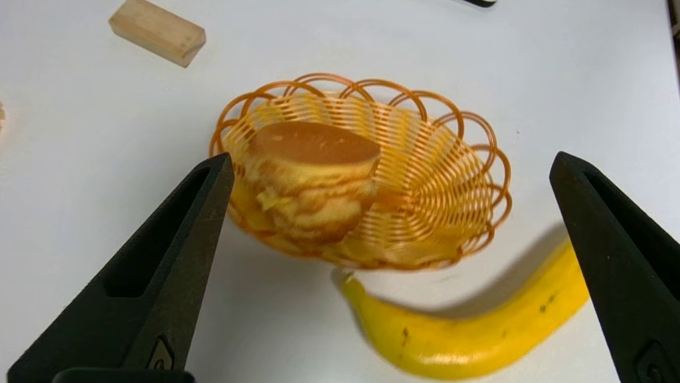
The depth of the surface at (x=503, y=89) is 35.8 centimeters.
The depth at the surface at (x=406, y=326) is 25.0 centimeters.
As far as I can tell, the surface at (x=459, y=298) is 29.5 centimeters from the camera.
As for the surface at (x=611, y=207) and the surface at (x=337, y=284), the farther away is the surface at (x=337, y=284).
